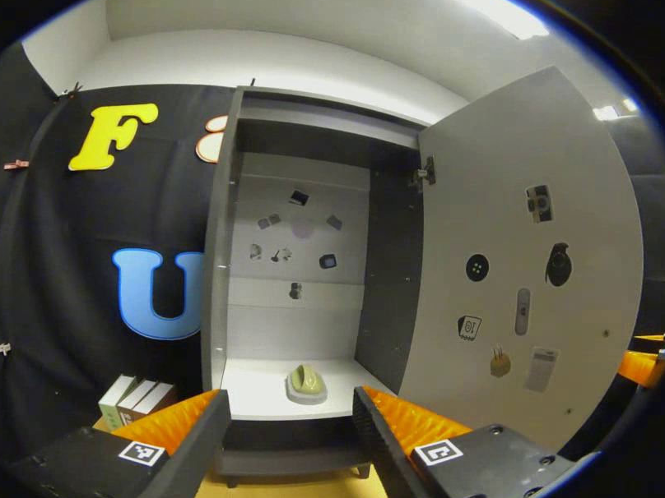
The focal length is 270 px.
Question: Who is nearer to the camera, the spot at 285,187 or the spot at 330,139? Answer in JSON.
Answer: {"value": "spot at 330,139"}

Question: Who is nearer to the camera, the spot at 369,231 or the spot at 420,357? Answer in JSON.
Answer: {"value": "spot at 420,357"}

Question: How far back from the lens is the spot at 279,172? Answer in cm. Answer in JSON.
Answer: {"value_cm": 70.0}

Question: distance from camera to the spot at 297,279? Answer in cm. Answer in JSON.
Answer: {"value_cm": 68.3}

